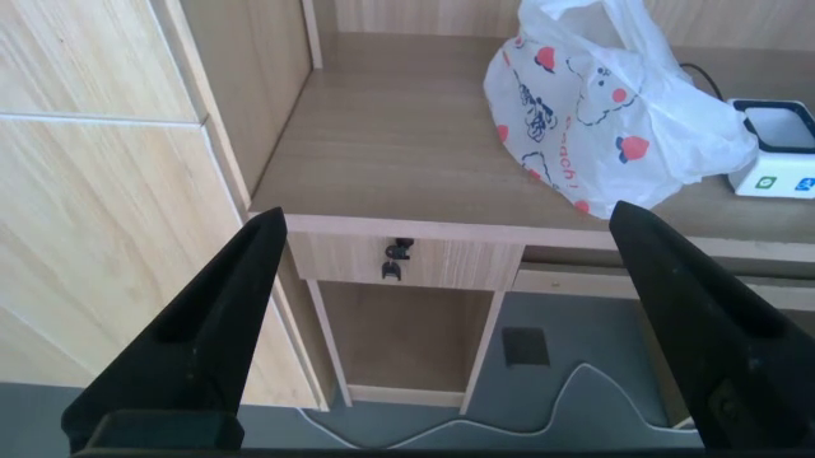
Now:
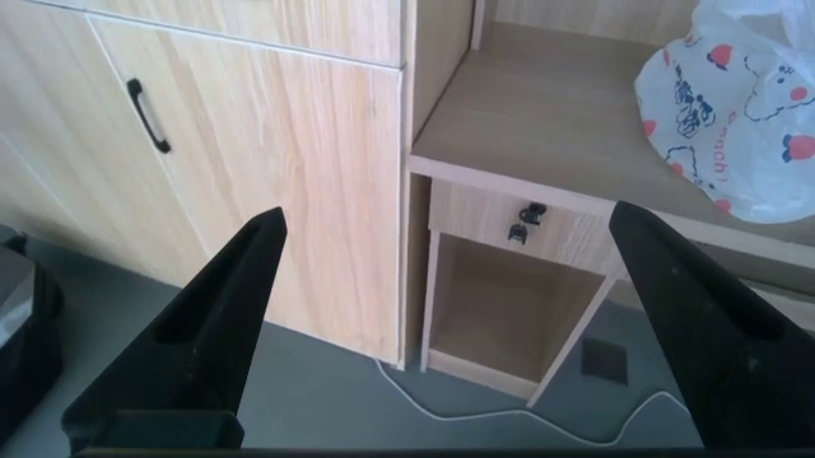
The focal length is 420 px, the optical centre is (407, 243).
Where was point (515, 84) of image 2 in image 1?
[364, 103]
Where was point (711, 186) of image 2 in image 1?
[566, 191]
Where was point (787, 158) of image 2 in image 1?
[624, 159]
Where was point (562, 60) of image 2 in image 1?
[412, 67]
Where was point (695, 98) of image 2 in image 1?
[536, 101]
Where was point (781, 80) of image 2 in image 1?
[601, 83]
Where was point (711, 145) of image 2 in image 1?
[557, 151]
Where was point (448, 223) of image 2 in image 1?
[318, 271]
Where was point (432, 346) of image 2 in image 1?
[349, 382]
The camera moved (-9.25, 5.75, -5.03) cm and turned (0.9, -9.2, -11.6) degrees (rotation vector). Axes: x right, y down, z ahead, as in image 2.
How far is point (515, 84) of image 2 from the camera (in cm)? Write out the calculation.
Match in image 1: (364, 103)
Lens distortion: small
Corrected for the turn = (364, 103) rotated by (-0.9, 9.2, 11.6) degrees = (459, 111)
Shift in x = 459 - 515 = -56 px
Pixels from centre = 459 - 407 = 52 px
Depth = (focal length × move right - pixels from centre × move ahead) / shift = (420 × (-9.25) - 52 × (-5.03)) / (-56) = (-3885 - (-261.56)) / (-56) = -3623.44 / (-56) = 64.7 cm
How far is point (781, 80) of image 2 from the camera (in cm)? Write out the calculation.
Match in image 1: (601, 83)
Lens distortion: small
Corrected for the turn = (601, 83) rotated by (-0.9, 9.2, 11.6) degrees = (720, 128)
Shift in x = 720 - 781 = -61 px
Pixels from centre = 720 - 407 = 313 px
Depth = (focal length × move right - pixels from centre × move ahead) / shift = (420 × (-9.25) - 313 × (-5.03)) / (-61) = (-3885 - (-1574.39)) / (-61) = -2310.61 / (-61) = 37.9 cm
